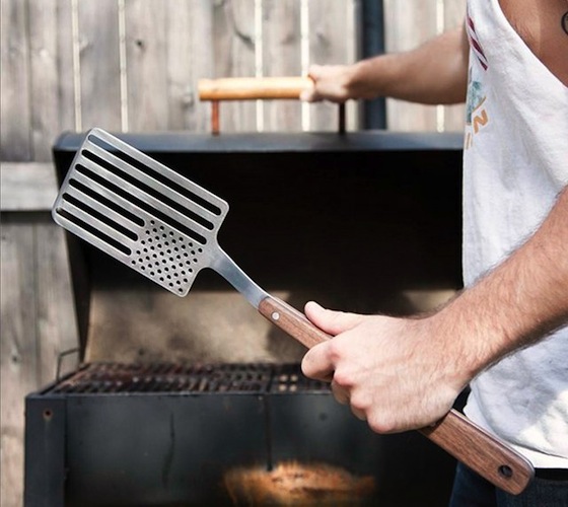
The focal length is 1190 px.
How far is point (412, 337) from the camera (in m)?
0.838
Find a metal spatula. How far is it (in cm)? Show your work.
Pixel: (187, 246)
Edges: (73, 165), (527, 482)
Size in the image = sqrt((527 - 73)^2 + (482 - 165)^2) = 554 px
Physical size ≈ 44.0 cm
Distance = focal length * physical size / size in the image = 1190 * 44.0 / 554 = 94.5 cm
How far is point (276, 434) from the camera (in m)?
1.191
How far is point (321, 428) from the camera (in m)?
1.195
